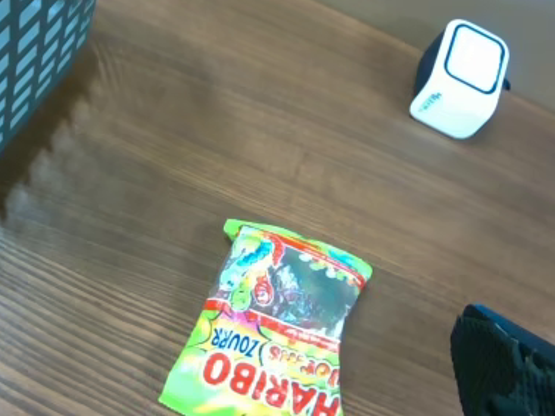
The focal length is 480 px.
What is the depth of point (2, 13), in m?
0.261
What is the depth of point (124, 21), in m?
0.556
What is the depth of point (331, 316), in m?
0.378
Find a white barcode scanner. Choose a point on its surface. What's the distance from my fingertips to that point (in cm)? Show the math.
Where the fingertips would meet: at (213, 333), depth ≈ 9.5 cm
White barcode scanner: at (462, 65), depth ≈ 57.9 cm
Ahead = object depth - fingertip depth = 57.9 - 9.5 = 48.4 cm
Right of the fingertips ≈ 29.9 cm
Down from the fingertips ≈ -15.4 cm
Distance = √(ahead² + right² + down²) = √(48.4² + 29.9² + (-15.4)²) = 58.9 cm
